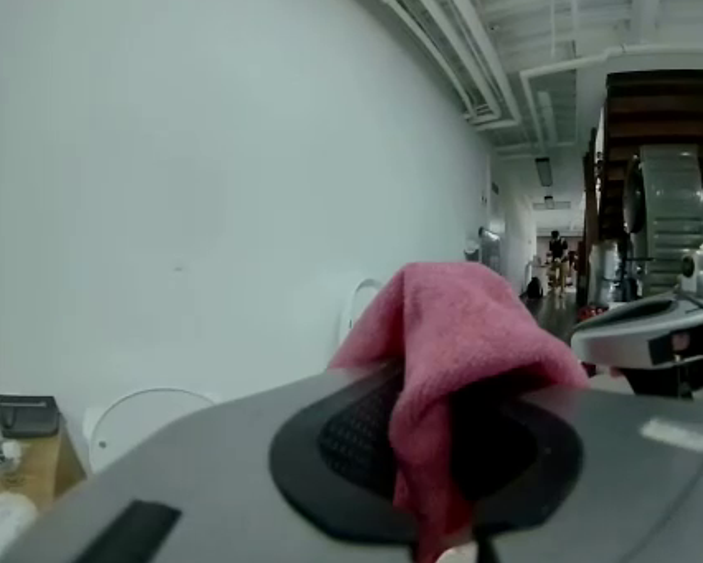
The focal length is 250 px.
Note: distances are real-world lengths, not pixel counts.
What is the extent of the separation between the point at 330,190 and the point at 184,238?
602mm

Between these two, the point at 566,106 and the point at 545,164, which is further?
the point at 545,164

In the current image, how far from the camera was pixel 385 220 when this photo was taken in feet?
4.328

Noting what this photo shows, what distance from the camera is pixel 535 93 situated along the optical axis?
1.411m

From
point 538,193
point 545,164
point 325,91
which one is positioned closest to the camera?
point 325,91

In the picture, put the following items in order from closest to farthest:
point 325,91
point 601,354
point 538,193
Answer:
point 601,354
point 325,91
point 538,193

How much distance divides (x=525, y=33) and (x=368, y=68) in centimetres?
141.6

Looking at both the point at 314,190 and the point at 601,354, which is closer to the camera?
the point at 601,354

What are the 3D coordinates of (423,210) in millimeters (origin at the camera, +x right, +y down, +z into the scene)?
(478, -476, 1579)

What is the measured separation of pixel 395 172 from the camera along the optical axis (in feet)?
4.365

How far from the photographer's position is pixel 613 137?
1312 mm

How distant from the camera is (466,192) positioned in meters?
2.080

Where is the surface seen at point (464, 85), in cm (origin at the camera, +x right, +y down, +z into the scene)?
(93.4, -172.1, 159.9)

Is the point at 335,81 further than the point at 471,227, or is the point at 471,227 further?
the point at 471,227

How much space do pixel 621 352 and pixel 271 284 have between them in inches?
36.87

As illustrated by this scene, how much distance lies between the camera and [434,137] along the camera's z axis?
5.223ft

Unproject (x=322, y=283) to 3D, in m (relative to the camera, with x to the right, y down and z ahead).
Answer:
(-0.122, 0.008, 1.078)

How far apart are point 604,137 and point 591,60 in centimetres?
107.6

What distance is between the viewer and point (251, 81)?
28.13 inches

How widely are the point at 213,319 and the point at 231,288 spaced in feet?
0.377

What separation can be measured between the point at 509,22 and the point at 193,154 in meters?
2.212

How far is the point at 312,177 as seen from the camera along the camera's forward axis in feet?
3.185

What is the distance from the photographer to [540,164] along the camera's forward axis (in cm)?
267.8
